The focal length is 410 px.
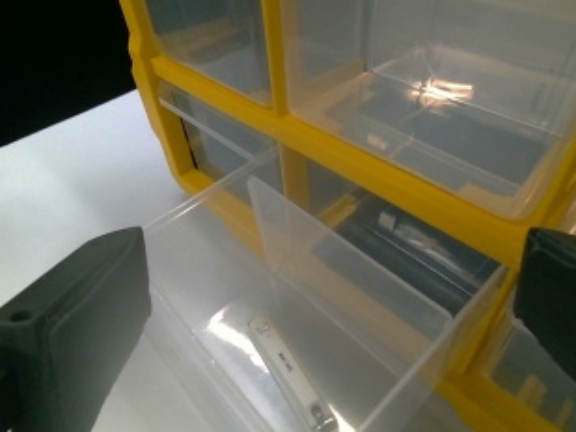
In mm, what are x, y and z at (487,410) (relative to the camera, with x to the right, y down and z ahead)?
(91, 88, 180)

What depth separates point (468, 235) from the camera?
142 mm

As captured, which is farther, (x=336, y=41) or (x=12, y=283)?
(x=12, y=283)

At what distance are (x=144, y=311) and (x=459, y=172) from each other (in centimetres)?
11.3

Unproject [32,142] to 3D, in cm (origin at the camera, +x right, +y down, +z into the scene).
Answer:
(-26.7, -7.7, 42.7)

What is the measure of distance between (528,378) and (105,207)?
0.317 meters

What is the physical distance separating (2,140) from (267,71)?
18.10 inches

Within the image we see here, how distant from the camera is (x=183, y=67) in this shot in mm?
244

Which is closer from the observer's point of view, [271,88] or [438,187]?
[438,187]

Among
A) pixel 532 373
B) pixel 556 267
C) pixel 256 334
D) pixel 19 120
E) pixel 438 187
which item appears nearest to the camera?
pixel 556 267

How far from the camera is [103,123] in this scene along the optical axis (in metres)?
0.441

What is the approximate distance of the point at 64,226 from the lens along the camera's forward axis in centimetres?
32.9

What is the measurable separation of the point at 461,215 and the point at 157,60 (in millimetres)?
209

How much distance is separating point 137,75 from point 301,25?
0.159 m

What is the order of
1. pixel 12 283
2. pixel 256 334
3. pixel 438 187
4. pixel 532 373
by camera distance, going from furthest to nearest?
pixel 12 283
pixel 256 334
pixel 532 373
pixel 438 187

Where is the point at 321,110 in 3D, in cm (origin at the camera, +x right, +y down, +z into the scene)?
(1.5, -4.6, 17.8)

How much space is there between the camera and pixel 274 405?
214 mm

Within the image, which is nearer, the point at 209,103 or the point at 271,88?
the point at 271,88

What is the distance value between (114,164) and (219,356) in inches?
9.16

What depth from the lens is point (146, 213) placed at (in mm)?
331

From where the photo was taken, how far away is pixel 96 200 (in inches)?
13.77

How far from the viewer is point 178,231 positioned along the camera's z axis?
18.1cm

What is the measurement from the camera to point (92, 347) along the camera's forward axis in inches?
2.74
